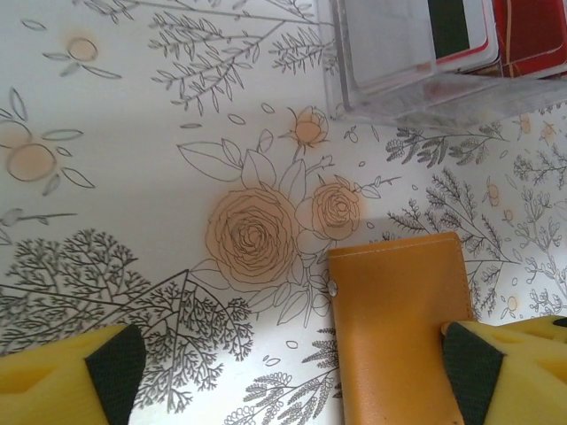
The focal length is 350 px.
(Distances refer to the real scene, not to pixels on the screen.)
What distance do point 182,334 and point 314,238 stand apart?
65 millimetres

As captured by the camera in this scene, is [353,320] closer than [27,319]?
No

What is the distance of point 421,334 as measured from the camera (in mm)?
149

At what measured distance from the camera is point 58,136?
4.36 inches

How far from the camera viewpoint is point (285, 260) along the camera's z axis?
14.3 cm

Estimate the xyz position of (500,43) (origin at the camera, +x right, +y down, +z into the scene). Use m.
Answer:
(0.090, -0.072, 0.144)

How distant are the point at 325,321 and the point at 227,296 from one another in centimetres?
4.6

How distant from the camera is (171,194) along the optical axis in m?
0.125

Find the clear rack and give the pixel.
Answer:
(399, 88)

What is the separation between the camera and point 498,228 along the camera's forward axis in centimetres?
21.2

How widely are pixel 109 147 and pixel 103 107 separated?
0.046 ft

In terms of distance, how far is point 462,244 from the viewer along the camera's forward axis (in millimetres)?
195

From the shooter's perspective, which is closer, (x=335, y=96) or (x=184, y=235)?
(x=184, y=235)

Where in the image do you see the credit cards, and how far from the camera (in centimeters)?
(456, 36), 13.9 centimeters

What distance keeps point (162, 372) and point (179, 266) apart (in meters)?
0.036

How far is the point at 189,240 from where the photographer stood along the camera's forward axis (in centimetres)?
12.6

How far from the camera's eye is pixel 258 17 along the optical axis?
150 millimetres

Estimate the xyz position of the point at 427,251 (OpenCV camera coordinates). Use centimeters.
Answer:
(6.4, 1.8, 15.6)

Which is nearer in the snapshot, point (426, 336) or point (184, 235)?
point (184, 235)
